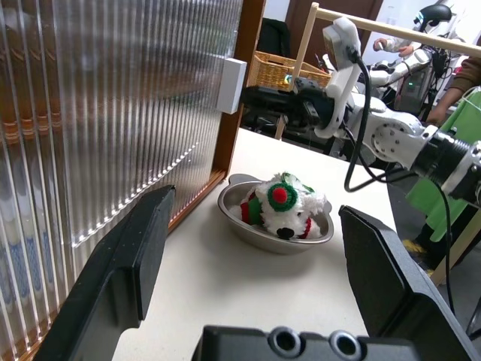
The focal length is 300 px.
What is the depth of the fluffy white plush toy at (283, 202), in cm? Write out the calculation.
Actual span ~ 7.0 cm
Opposite edges: (270, 232), (295, 177)
Span in the image = sqrt((295 - 270)**2 + (232 - 177)**2) = 60 px
Depth = focal length * actual span / span in the image = 300 * 7.0 / 60 = 35.0 cm
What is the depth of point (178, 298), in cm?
27.5
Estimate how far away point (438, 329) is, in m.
0.07
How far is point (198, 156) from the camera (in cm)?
34.1
